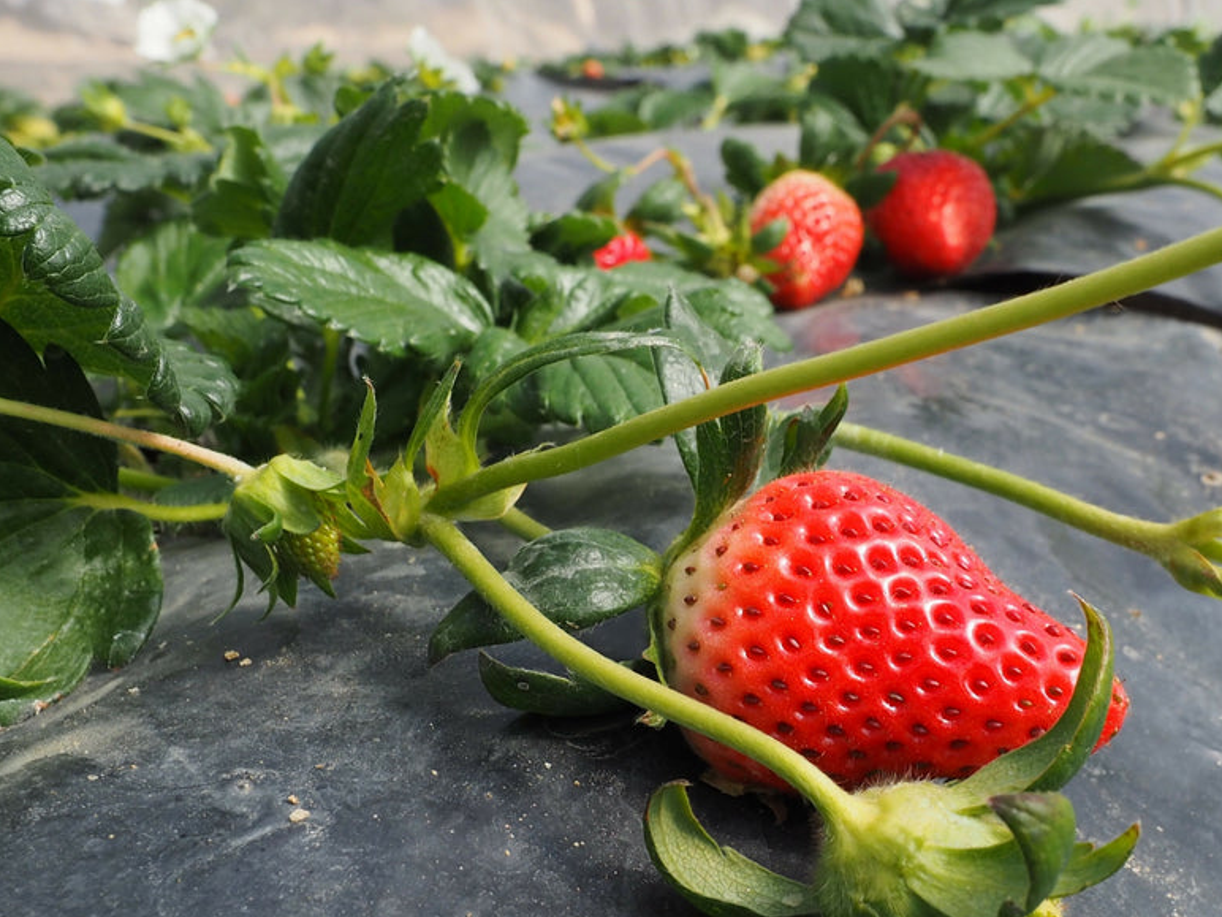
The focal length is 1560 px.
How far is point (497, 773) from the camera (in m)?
0.162
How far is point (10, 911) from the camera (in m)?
0.138
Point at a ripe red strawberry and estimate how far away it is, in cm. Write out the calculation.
Location: (861, 634)
Edge pixels: (665, 582), (1127, 710)
Apparent span = √((1127 − 665)² + (710 − 582)²) = 479 px
Real span ≈ 4.8 cm
Depth = focal length × real span ÷ apparent span = 1560 × 4.8 ÷ 479 = 15.6 cm
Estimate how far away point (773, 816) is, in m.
0.165
